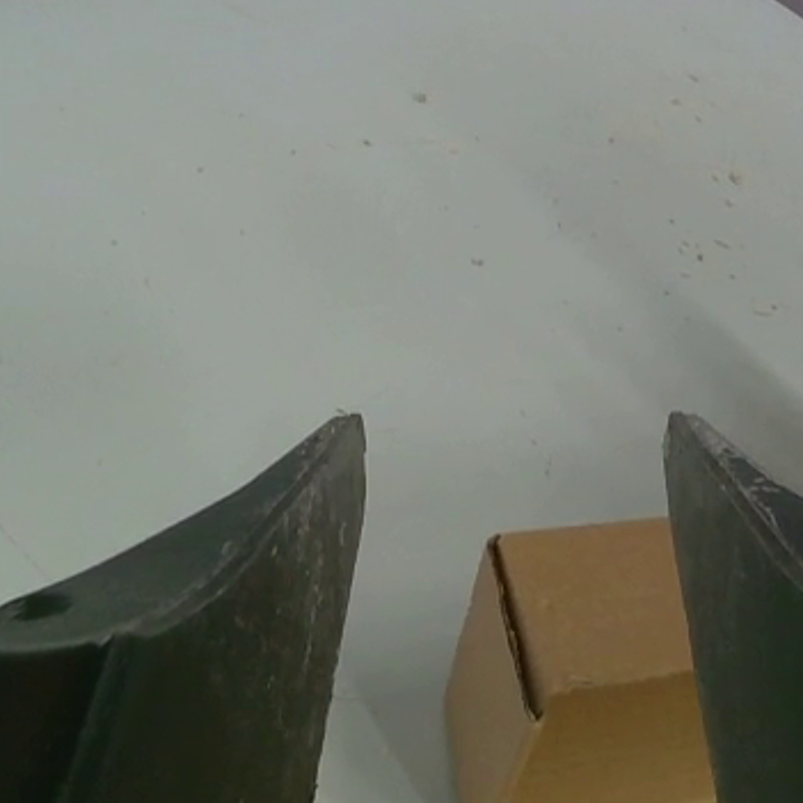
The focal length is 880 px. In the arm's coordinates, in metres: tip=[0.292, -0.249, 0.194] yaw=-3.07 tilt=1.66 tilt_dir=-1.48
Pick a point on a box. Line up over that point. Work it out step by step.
Box: pixel (573, 694)
Spot straight below the gripper: (390, 772)
Offset right in the picture ≈ 0.034 m
Offset up in the picture ≈ -0.008 m, ignoring height (the point only appears above the landing spot because of the viewpoint)
Picture right, in the arm's axes = (cos(yaw), sin(yaw)) = (cos(-3.07), sin(-3.07)) = (-0.997, -0.072)
Picture up, in the arm's axes = (-sin(yaw), cos(yaw)) = (0.072, -0.997)
Move = offset right × picture right + offset up × picture up = 0.034 × (-0.997, -0.072) + (-0.008) × (0.072, -0.997) = (-0.034, 0.006) m
Target = tip + move = (0.292, -0.249) + (-0.034, 0.006) = (0.258, -0.243) m
Length of the move = √((-0.034)² + 0.006²) = 0.035 m
Already lined up (within 0.02 m)? 0.035 ≥ 0.02, so no
